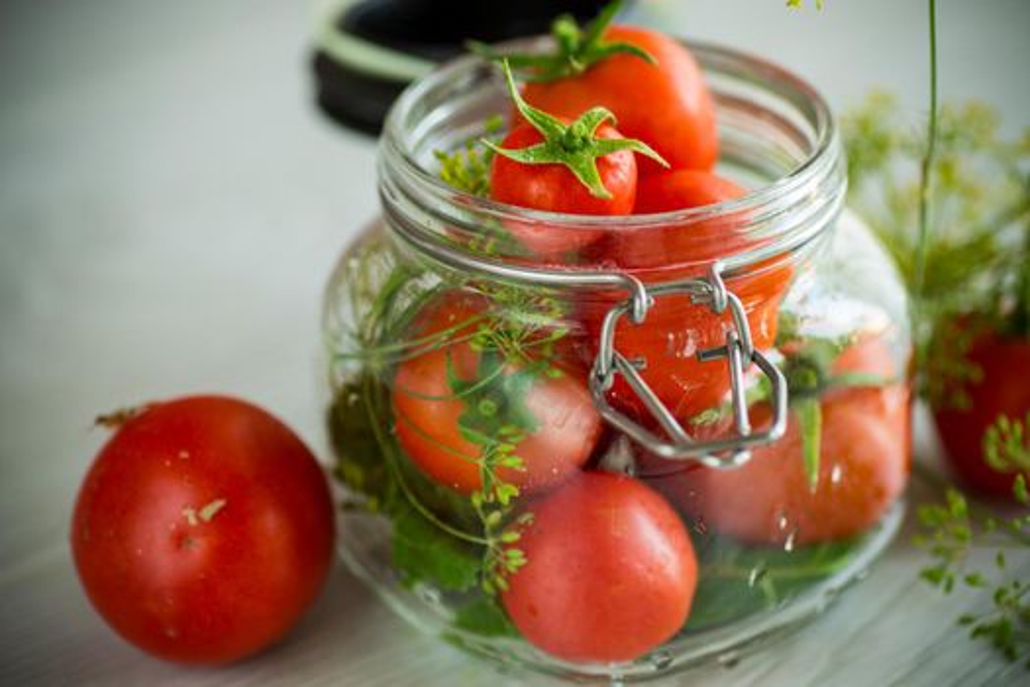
wondering how long the tomato calyx at pixel [569, 142] is
Roughly 3.9 centimetres.
How far should the jaws open to grab the red tomato at pixel [203, 530]?
Roughly 6.2 centimetres.
Distance of the red tomato at pixel [203, 530] from the lens?
It's 40.0 centimetres away.
